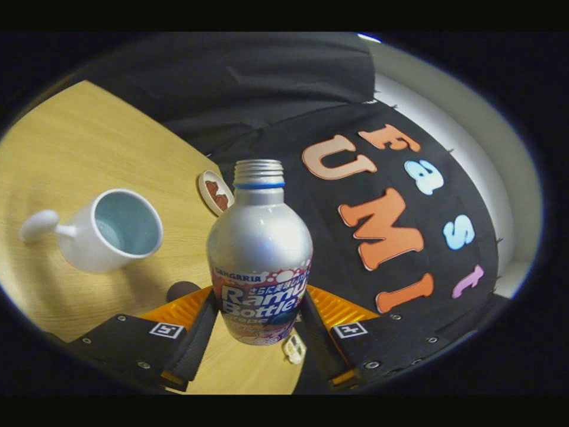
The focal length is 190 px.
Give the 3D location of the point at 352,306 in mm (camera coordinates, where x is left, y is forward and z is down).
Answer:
(-45, 104, 66)

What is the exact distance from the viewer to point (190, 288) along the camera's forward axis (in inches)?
10.30

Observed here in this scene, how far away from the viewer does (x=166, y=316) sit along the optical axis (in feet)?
0.262

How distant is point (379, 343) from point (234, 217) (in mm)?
103

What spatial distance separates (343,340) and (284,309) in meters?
0.051

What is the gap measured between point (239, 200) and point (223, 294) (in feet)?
0.214

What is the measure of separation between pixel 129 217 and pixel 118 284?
0.300ft

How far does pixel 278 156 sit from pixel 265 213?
641 mm

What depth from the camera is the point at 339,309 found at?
102 mm

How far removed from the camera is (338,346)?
0.064m

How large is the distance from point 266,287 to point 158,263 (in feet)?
0.703

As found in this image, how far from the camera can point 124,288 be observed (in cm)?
14.7

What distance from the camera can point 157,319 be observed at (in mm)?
74

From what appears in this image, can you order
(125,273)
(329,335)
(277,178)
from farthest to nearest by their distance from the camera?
(125,273)
(277,178)
(329,335)

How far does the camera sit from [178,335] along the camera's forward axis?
60 mm

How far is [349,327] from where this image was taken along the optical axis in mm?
77

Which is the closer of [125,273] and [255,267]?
[255,267]

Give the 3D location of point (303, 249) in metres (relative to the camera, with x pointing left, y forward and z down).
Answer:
(-0.011, 0.104, 0.022)

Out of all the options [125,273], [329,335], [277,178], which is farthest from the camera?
[125,273]

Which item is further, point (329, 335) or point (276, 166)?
point (276, 166)

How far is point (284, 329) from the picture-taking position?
0.395 feet

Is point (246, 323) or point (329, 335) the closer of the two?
point (329, 335)

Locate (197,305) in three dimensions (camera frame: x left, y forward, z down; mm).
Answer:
(53, 101, 67)
